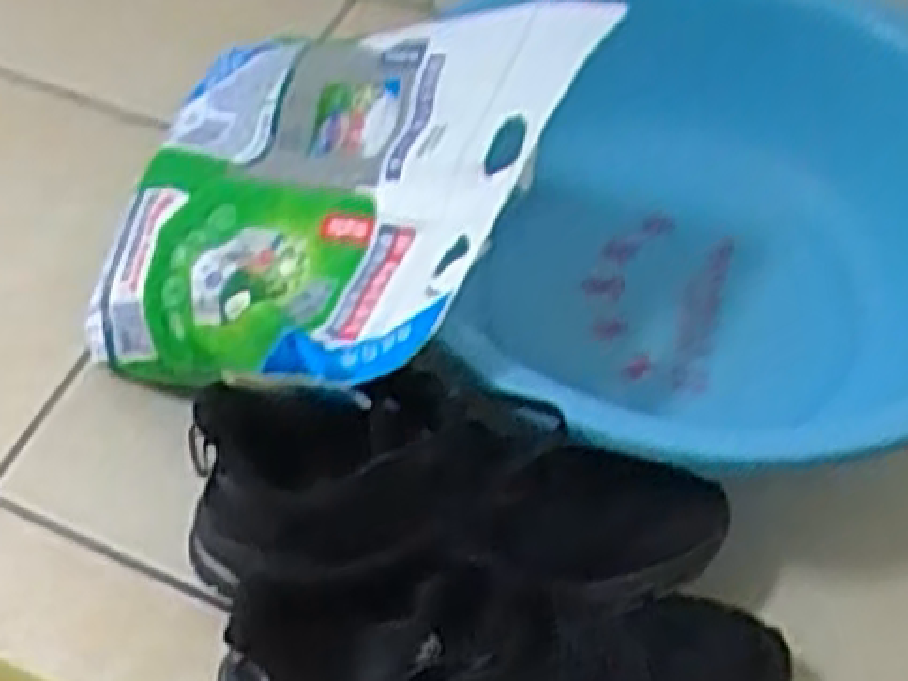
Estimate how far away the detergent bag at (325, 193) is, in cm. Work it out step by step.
Edges: (92, 355), (623, 5)
Real size: about 35.2 cm
Size in the image = sqrt((623 - 92)^2 + (355 - 5)^2) = 636 px
Focal length: about 1320 px
Distance = focal length * real size / size in the image = 1320 * 35.2 / 636 = 73.1 cm
